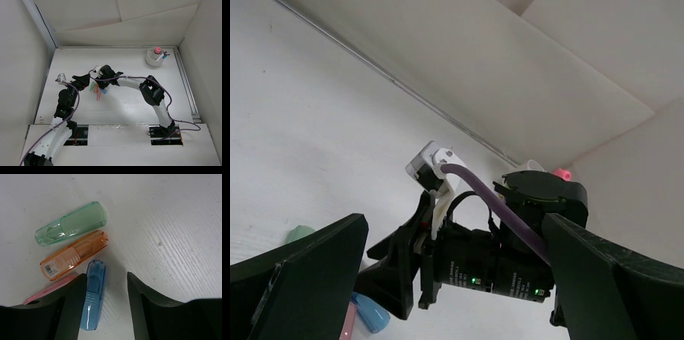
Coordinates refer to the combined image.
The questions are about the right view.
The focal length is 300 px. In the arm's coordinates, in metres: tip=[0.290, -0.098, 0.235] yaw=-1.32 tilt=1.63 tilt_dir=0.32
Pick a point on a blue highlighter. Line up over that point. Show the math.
Blue highlighter: at (370, 313)
Where the gripper would land: (271, 327)
Gap right in the image ≈ 0.087 m
Gap up in the image ≈ 0.033 m
Image right, in the arm's axes = (cos(yaw), sin(yaw)) = (cos(-1.32), sin(-1.32)) = (0.248, -0.969)
Image up, in the arm's axes = (-sin(yaw), cos(yaw)) = (0.969, 0.248)
Move = gap right × image right + gap up × image up = 0.087 × (0.248, -0.969) + 0.033 × (0.969, 0.248) = (0.054, -0.076) m
New position = tip + move = (0.290, -0.098) + (0.054, -0.076) = (0.344, -0.174) m
Length of the move = √(0.054² + (-0.076)²) = 0.093 m
Lined up to begin with (within 0.02 m)? 0.093 ≥ 0.02, so no
